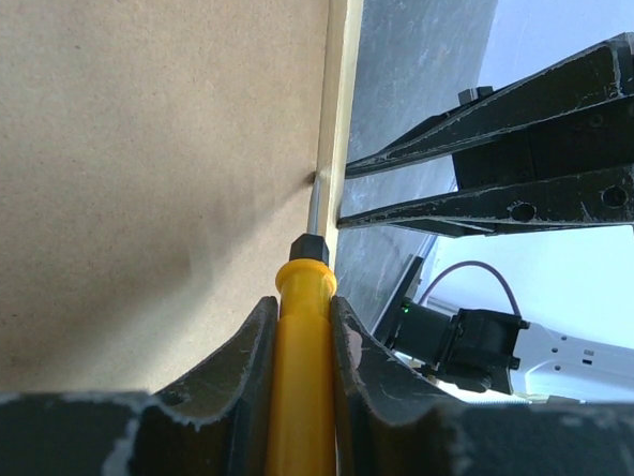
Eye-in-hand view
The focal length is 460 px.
> Guess how far the spot at pixel (25, 70) is from the lens. I need it in millimeters. Roughly is fine.
approximately 74 millimeters
> Taking 55 millimeters as the threshold, is the spot at pixel (69, 258) beyond it from the camera? Reply YES or NO.
YES
> In terms of distance to the camera, which is greater: the spot at pixel (608, 234) or the spot at pixel (44, 121)?
the spot at pixel (608, 234)
> Under 630 millimeters from the camera, the spot at pixel (545, 295)? Reply YES or NO.
NO
